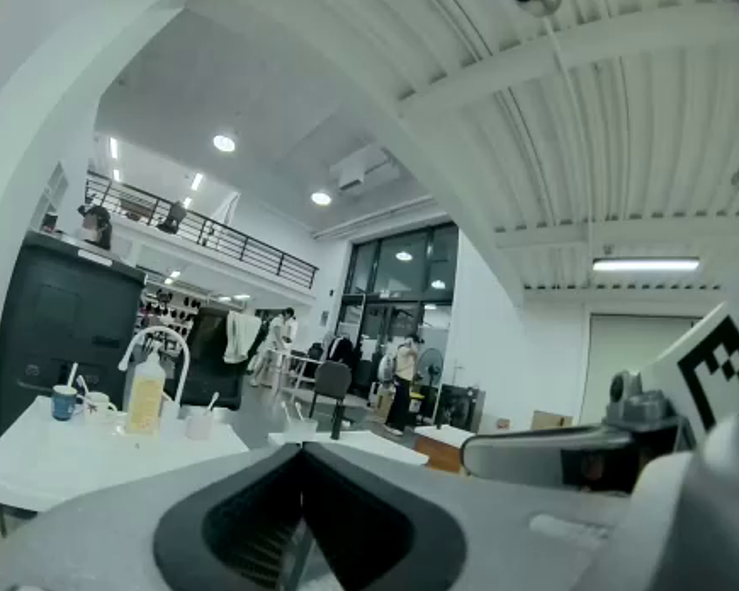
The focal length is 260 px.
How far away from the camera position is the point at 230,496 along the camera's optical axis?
0.050m

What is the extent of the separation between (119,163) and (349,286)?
268.37 inches

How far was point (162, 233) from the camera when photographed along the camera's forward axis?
181.41 inches

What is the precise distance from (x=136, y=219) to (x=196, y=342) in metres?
5.568

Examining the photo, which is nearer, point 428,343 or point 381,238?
point 428,343

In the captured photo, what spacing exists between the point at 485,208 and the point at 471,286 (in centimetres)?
264.7

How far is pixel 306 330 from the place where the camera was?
275.44 inches

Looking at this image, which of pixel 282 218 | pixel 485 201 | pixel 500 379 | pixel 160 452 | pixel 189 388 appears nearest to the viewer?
pixel 160 452

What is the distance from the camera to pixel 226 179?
5.598 metres

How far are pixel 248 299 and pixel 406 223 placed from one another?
180.34 inches

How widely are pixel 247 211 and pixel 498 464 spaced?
24.344ft

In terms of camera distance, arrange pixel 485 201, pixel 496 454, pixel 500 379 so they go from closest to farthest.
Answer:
1. pixel 496 454
2. pixel 485 201
3. pixel 500 379

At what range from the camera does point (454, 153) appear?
197.6 cm

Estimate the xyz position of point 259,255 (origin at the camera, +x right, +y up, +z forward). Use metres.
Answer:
(-2.975, 1.146, 6.557)

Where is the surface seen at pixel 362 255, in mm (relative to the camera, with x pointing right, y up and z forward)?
(-179, 1158, 7490)

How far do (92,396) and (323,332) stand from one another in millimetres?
6429

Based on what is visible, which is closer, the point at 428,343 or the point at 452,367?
the point at 452,367

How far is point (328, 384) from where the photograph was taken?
2.912 metres

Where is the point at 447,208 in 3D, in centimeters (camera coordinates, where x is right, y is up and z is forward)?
(73.6, 80.2, 237.9)

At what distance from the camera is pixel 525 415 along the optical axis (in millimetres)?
3716

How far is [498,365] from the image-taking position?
4268 millimetres

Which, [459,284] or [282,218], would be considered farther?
[282,218]

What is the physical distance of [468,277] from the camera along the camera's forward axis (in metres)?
5.156
